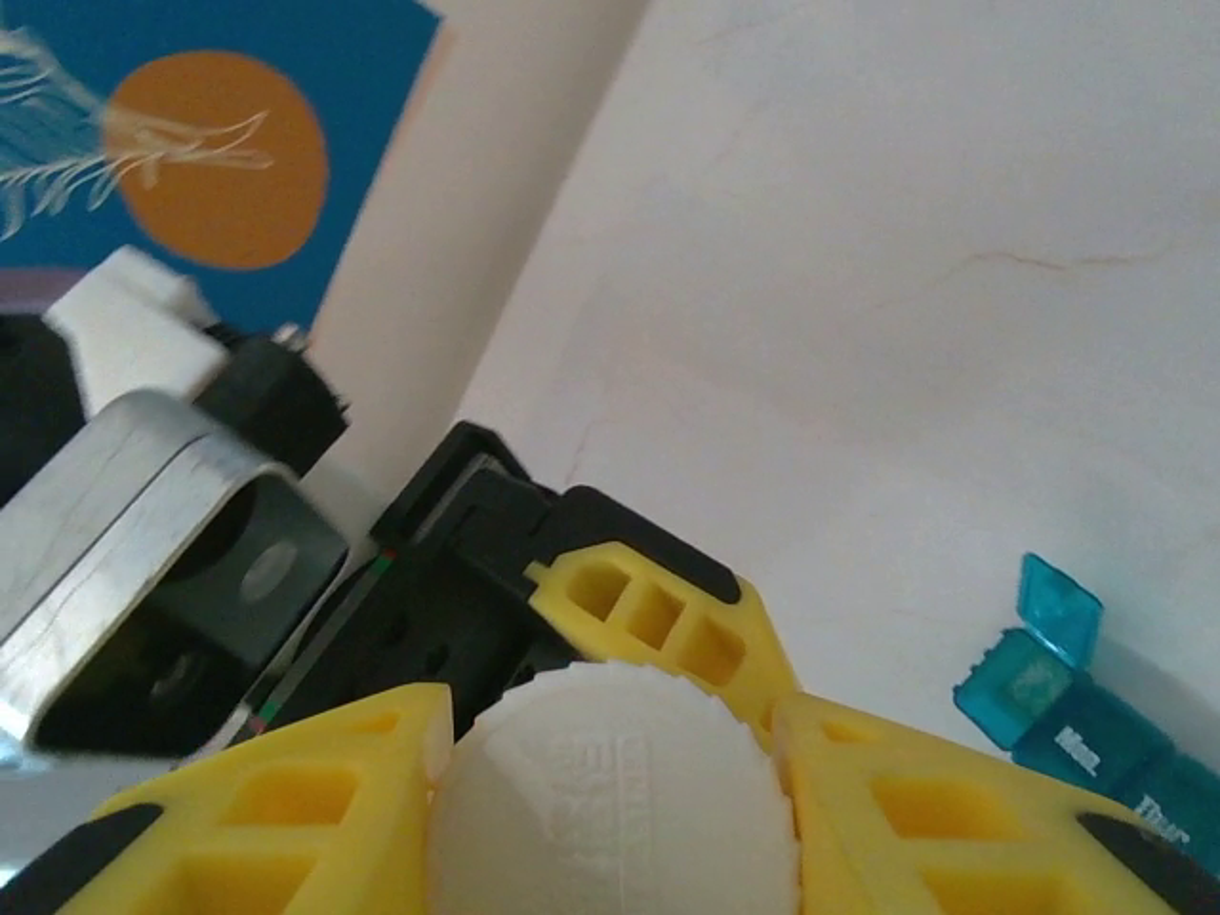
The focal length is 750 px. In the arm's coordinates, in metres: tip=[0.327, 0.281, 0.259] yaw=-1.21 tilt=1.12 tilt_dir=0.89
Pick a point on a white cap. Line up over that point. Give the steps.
White cap: at (612, 792)
Where the gripper would land: (1127, 769)
Offset right in the picture: about 0.013 m (measured in the arm's xy plane; from this camera angle, the point appears left of the landing spot)
Offset up in the picture: about -0.008 m
Picture right, in the arm's axes = (cos(yaw), sin(yaw)) = (cos(-1.21), sin(-1.21)) = (0.353, -0.936)
Picture up, in the arm's axes = (-sin(yaw), cos(yaw)) = (0.936, 0.353)
Move = offset right * picture right + offset up * picture up = 0.013 * (0.353, -0.936) + (-0.008) * (0.936, 0.353) = (-0.003, -0.015) m
Target = tip + move = (0.327, 0.281) + (-0.003, -0.015) = (0.324, 0.266) m
Distance to move = sqrt((-0.003)^2 + (-0.015)^2) = 0.015 m
Lined up before the move (within 0.02 m)? 0.015 < 0.02, so yes
